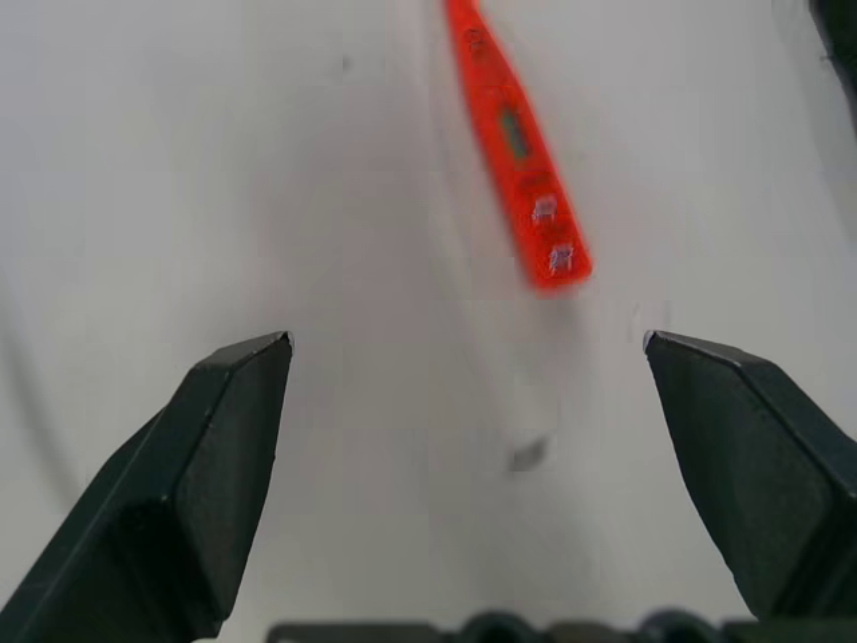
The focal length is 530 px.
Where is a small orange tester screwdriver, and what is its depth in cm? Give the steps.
Location: (555, 255)
Edges: (484, 151), (538, 132)
Size in the image = sqrt((538 - 484)^2 + (151 - 132)^2) = 57 px
Physical size: about 1.6 cm
Depth = focal length * physical size / size in the image = 530 * 1.6 / 57 = 14.9 cm
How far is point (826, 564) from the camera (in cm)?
6.1
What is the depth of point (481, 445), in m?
0.146
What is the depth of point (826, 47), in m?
0.165
